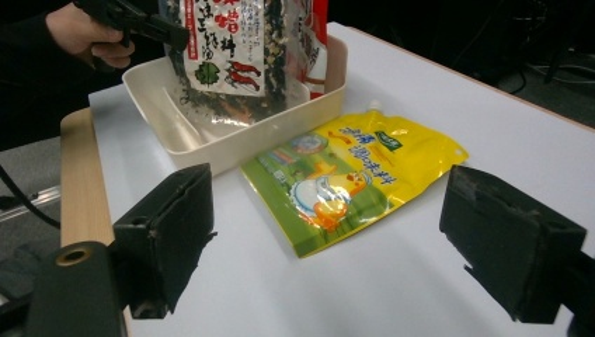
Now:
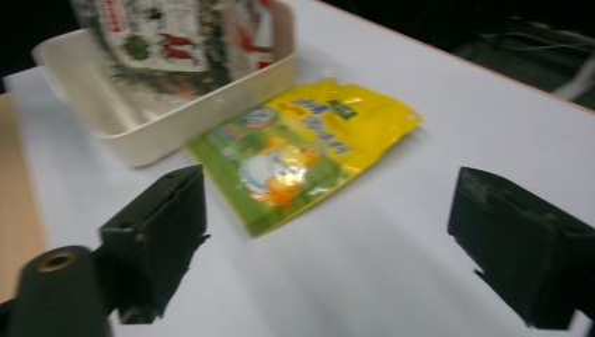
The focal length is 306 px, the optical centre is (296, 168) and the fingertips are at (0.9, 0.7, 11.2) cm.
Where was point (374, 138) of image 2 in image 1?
[419, 171]
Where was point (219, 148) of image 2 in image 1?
[272, 170]
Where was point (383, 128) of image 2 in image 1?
[429, 161]
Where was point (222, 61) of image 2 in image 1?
[280, 87]
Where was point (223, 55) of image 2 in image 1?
[282, 82]
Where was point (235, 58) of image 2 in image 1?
[291, 86]
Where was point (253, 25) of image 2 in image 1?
[310, 59]
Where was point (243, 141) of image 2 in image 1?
[293, 165]
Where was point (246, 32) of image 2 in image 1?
[303, 66]
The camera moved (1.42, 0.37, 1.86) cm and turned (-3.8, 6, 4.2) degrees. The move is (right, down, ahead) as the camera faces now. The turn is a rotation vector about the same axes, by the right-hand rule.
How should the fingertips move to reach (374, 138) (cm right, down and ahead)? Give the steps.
In image 1: (419, 171)
Lens distortion: small
With the camera's turn undone = (419, 171) rotated by (3.8, -6, -4.2) degrees = (383, 143)
Shift in x = 383 - 374 = 9 px, too small to triangulate
Depth: about 29.2 cm
Right of the camera = (x - centre x) * depth / focal length = (374 - 296) * 29.2 / 306 = 7.4 cm
Down from the camera = (y - centre y) * depth / focal length = (138 - 168) * 29.2 / 306 = -2.9 cm
From the fingertips = (right, down, depth) - fingertips = (7.4, -2.9, 29.2) - (0.9, 0.7, 11.2) = (6.5, -3.6, 18.0) cm
Would the fingertips close on that exact spot? no
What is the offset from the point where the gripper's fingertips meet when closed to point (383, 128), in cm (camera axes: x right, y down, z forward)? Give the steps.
In image 1: (429, 161)
Lens distortion: small
With the camera's turn undone = (429, 161) rotated by (3.8, -6, -4.2) degrees = (391, 133)
Shift in x = 391 - 383 = 8 px, too small to triangulate
Depth: about 29.6 cm
Right of the camera = (x - centre x) * depth / focal length = (383 - 296) * 29.6 / 306 = 8.4 cm
Down from the camera = (y - centre y) * depth / focal length = (128 - 168) * 29.6 / 306 = -3.9 cm
From the fingertips = (right, down, depth) - fingertips = (8.4, -3.9, 29.6) - (0.9, 0.7, 11.2) = (7.5, -4.6, 18.4) cm
Would the fingertips close on that exact spot? no
